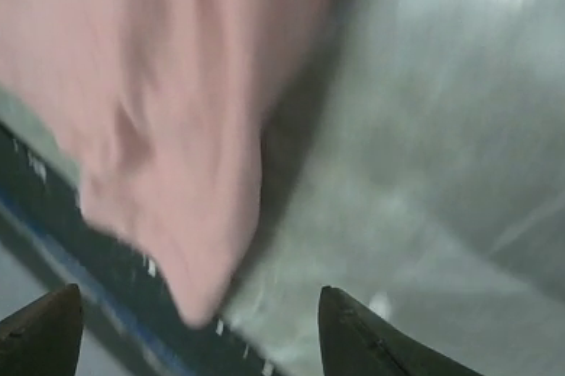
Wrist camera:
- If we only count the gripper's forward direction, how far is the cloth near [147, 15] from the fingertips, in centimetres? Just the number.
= 9.8
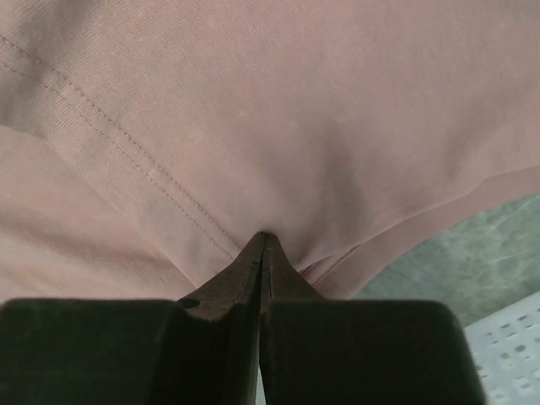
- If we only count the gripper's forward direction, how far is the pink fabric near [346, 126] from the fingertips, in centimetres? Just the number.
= 2.3
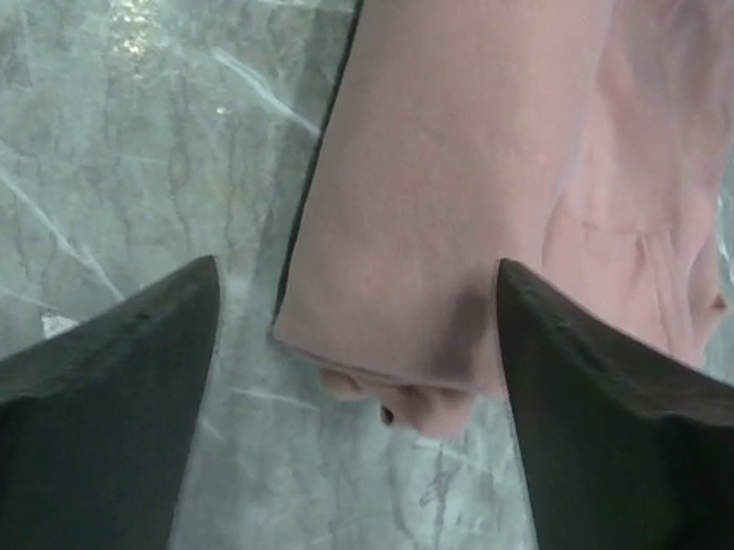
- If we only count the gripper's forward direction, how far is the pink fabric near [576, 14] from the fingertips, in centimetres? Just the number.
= 6.8
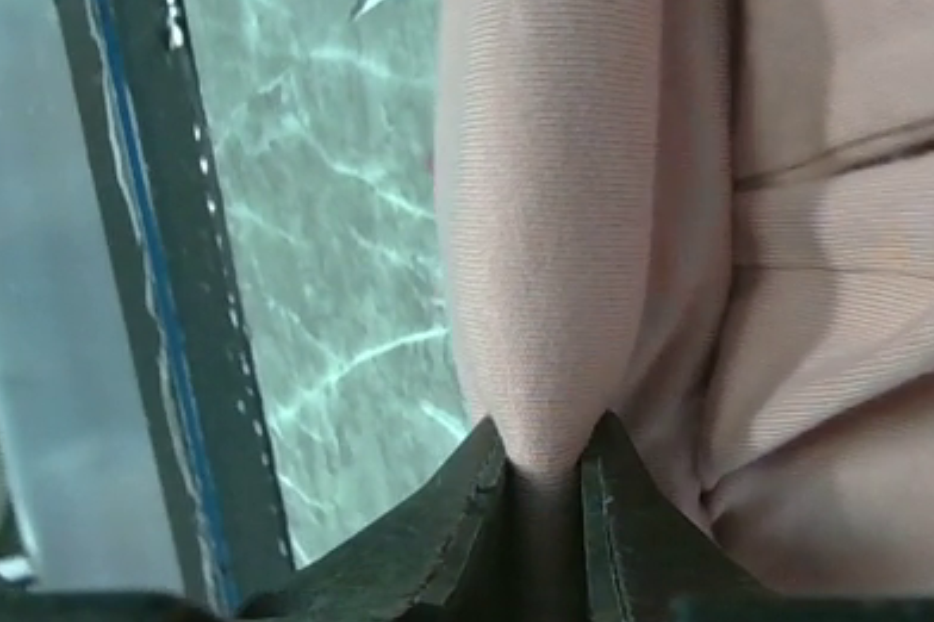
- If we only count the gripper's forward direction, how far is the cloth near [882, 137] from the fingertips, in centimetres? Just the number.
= 1.2
